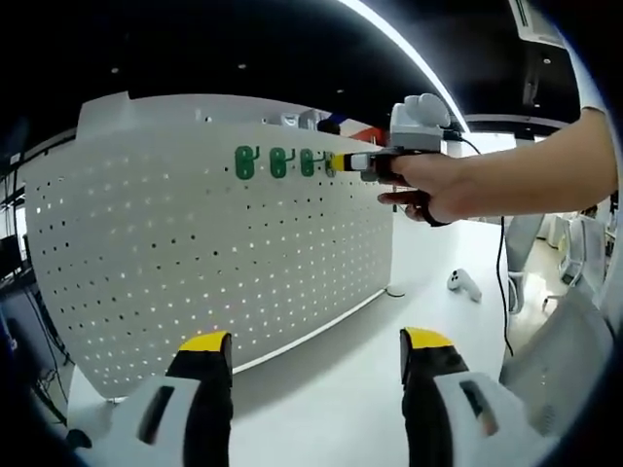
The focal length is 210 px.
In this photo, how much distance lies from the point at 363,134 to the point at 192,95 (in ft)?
11.17

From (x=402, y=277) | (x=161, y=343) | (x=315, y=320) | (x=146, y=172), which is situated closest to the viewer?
(x=146, y=172)

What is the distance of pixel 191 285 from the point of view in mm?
221

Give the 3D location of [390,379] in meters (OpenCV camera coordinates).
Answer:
(0.117, 0.218, 0.246)

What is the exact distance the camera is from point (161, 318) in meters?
0.20

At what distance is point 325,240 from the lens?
357 millimetres

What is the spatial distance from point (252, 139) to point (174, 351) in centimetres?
31.4

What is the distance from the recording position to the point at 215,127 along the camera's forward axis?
0.21m

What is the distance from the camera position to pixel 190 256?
0.22 meters

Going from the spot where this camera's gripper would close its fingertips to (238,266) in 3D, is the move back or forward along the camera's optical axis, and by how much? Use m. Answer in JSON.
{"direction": "forward", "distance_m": 0.137}

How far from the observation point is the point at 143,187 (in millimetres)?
166

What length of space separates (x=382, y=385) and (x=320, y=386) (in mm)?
93

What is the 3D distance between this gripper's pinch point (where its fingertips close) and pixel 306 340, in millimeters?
279

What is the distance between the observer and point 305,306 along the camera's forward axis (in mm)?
350

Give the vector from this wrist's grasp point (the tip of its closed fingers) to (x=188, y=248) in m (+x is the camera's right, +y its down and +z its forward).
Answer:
(-0.149, -0.038, 0.090)

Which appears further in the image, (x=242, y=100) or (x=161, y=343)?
(x=242, y=100)

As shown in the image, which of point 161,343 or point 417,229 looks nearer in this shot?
point 161,343

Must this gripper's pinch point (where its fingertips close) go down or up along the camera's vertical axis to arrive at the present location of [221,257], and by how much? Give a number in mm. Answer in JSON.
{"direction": "up", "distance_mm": 26}

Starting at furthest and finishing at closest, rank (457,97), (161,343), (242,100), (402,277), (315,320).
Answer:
(457,97), (242,100), (402,277), (315,320), (161,343)

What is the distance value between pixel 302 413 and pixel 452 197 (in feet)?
1.05

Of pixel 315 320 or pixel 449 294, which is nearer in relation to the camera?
pixel 315 320

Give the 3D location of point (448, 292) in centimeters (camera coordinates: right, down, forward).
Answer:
(37.0, 15.0, 46.9)

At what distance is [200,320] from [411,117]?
37.1 centimetres

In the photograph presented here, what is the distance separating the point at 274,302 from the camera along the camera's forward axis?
308mm

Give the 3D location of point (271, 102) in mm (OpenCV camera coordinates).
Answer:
(-656, -2047, 2586)

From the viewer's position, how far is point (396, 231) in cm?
124.3

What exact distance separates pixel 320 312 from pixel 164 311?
0.905ft
